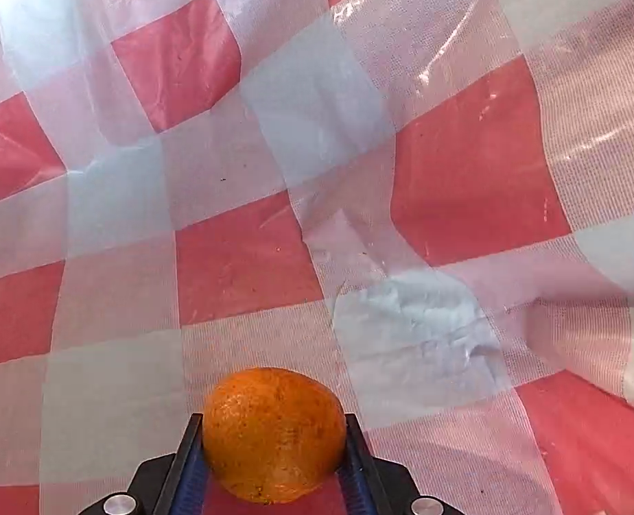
What depth does the camera see the spot at x=42, y=410 at?
[A] 0.21 metres
[B] 0.12 metres

[B] 0.12 metres

The spot at x=226, y=112 or the spot at x=562, y=77, farther from camera?
[A] the spot at x=226, y=112
[B] the spot at x=562, y=77

[A] the spot at x=226, y=112

The spot at x=463, y=180 further away than the spot at x=338, y=167?
[A] Yes
[B] No

[B] No

Does the spot at x=31, y=120 or the spot at x=604, y=315 sit farther from the camera?
[A] the spot at x=604, y=315
[B] the spot at x=31, y=120

[B] the spot at x=31, y=120

Find the distance between the spot at x=31, y=120 and the spot at x=604, y=315.
[A] 0.43 metres
[B] 0.74 metres
[C] 0.15 metres
[D] 0.25 metres

[D] 0.25 metres

distance the spot at x=226, y=112 and the spot at x=338, y=167
[A] 0.06 metres
[B] 0.13 metres
[C] 0.03 metres
[D] 0.02 metres

[A] 0.06 metres

